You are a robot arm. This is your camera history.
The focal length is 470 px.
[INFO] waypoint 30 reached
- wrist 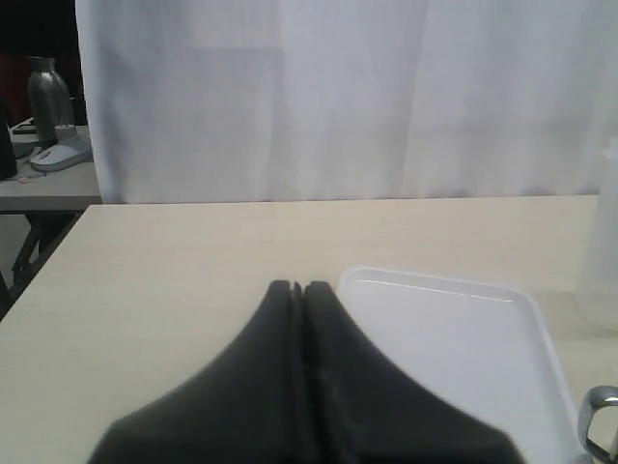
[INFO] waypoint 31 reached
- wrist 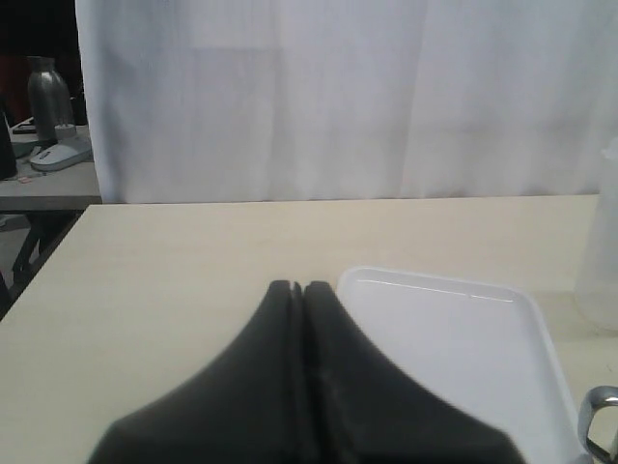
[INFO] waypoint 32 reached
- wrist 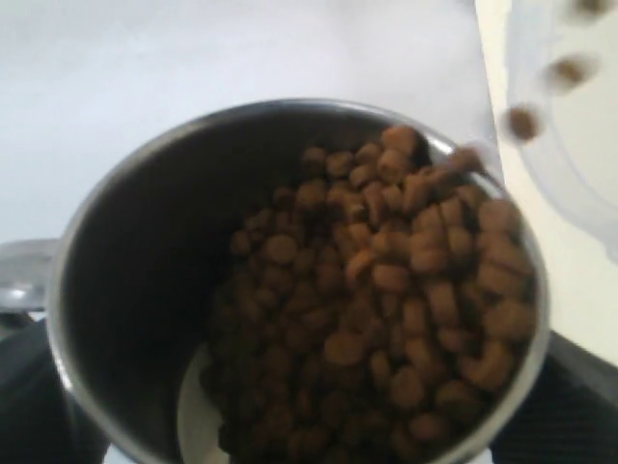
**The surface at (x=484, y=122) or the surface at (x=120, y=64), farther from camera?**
The surface at (x=484, y=122)

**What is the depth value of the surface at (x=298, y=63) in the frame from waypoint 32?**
35.1 cm

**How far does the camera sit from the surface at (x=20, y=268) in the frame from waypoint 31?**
123.0 cm

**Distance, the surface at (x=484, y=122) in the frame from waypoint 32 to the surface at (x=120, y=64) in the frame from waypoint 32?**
28.8 cm

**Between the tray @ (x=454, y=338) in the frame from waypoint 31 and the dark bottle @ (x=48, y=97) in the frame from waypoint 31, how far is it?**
114.4 cm

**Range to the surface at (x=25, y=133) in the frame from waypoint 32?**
30.8 cm

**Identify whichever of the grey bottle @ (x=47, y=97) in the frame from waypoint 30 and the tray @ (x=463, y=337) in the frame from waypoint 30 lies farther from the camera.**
The grey bottle

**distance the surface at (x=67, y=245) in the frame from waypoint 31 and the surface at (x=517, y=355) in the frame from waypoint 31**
52.2 cm

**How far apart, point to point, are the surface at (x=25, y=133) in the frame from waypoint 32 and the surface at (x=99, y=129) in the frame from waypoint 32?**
4.4 cm

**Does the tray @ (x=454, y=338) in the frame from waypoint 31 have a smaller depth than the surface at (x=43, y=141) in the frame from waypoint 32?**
No

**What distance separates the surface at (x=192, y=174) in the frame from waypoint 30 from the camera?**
68.5 cm

